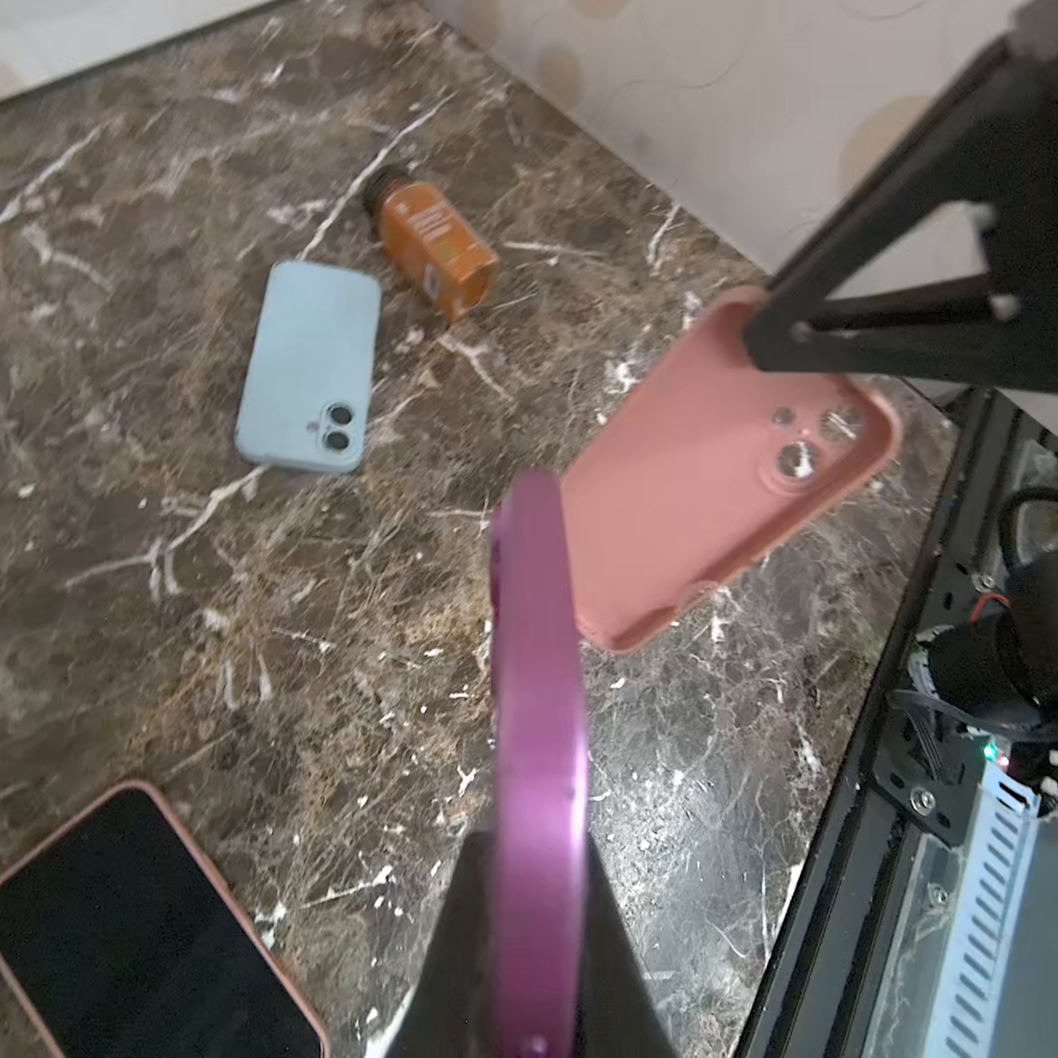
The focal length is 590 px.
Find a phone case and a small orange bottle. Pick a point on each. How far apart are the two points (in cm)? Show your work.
Phone case: at (727, 450), depth: about 21.0 cm
Small orange bottle: at (434, 244), depth: about 40.7 cm
Offset across the image: about 20.6 cm
Depth offset = 40.7 - 21.0 = 19.7 cm
Straight-line distance = sqrt(offset across the image^2 + depth offset^2) = sqrt(20.6^2 + 19.7^2) = 28.5 cm
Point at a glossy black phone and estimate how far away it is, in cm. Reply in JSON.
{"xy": [115, 931], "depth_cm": 25.1}
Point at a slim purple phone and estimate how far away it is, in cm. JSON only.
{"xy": [551, 674], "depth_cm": 5.5}
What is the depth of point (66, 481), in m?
0.327
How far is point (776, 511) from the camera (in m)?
0.217
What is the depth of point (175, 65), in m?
0.472
